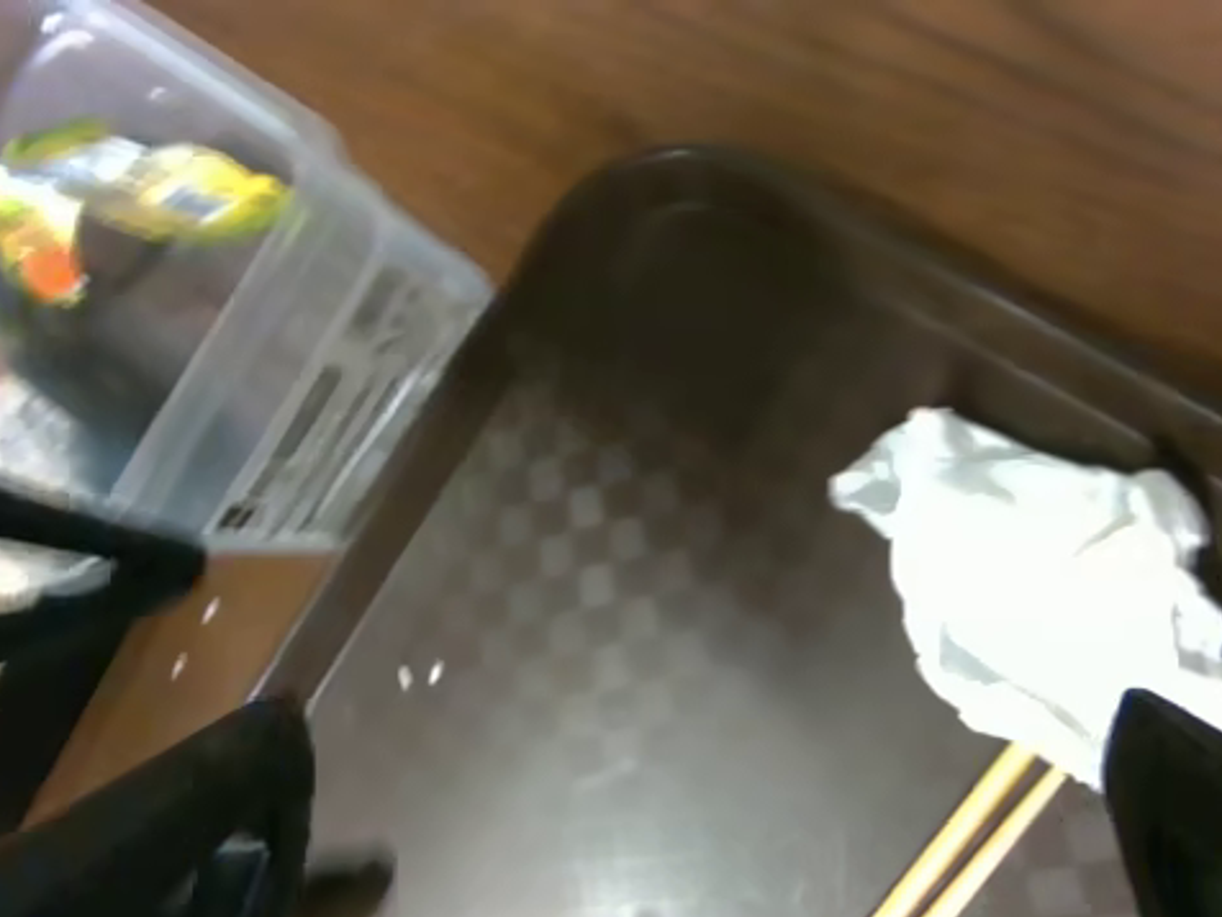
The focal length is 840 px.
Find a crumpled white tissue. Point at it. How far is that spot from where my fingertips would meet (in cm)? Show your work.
Where the fingertips would meet: pixel (718, 764), depth ≈ 9.5 cm
Crumpled white tissue: pixel (1051, 604), depth ≈ 20.7 cm
Forward = object depth − fingertip depth = 20.7 − 9.5 = 11.2 cm
Right of the fingertips ≈ 8.3 cm
Down from the fingertips ≈ 0.2 cm
Distance = √(forward² + right² + down²) = √(11.2² + 8.3² + 0.2²) = 13.9 cm
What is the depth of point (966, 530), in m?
0.211
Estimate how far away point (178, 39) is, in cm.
35.5
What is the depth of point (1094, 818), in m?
0.212
